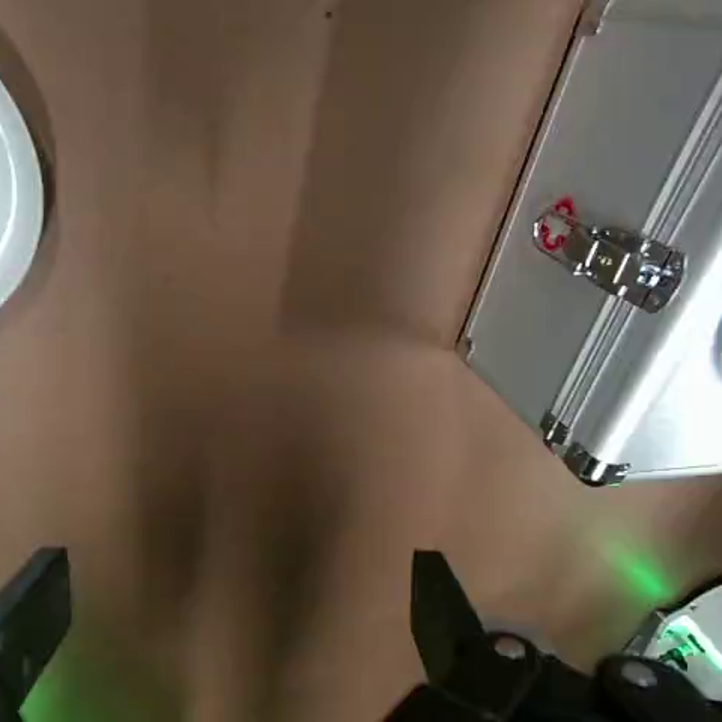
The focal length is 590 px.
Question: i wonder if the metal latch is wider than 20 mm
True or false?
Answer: true

